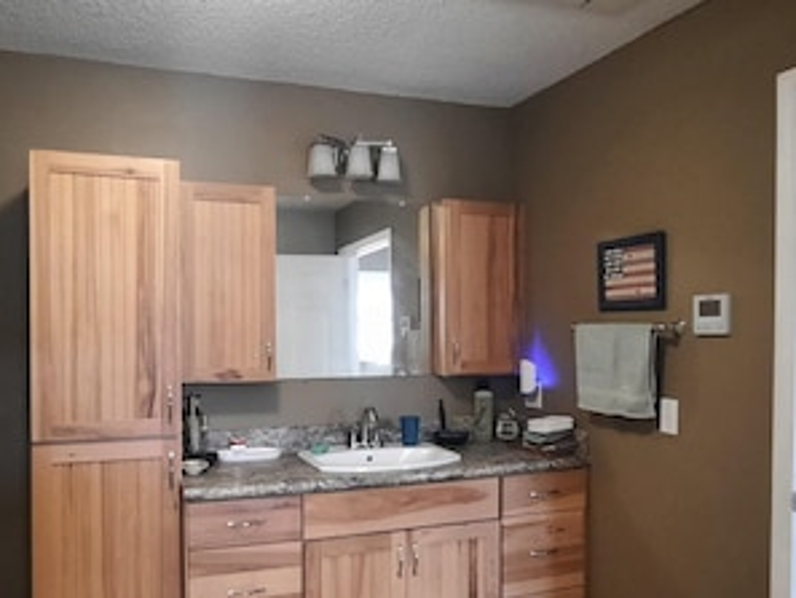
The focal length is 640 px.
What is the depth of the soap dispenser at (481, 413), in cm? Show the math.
Endpoints: (484, 384), (482, 442)
Physical span ≈ 28.2 cm
Span in the image = sqrt((484 - 482)^2 + (442 - 384)^2) = 58 px
Distance from the camera = focal length * physical span / span in the image = 640 * 28.2 / 58 = 311.2 cm
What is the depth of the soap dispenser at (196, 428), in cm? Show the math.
Endpoints: (193, 393), (196, 455)
Physical span ≈ 25.5 cm
Span in the image = sqrt((196 - 193)^2 + (455 - 393)^2) = 62 px
Distance from the camera = focal length * physical span / span in the image = 640 * 25.5 / 62 = 263.2 cm
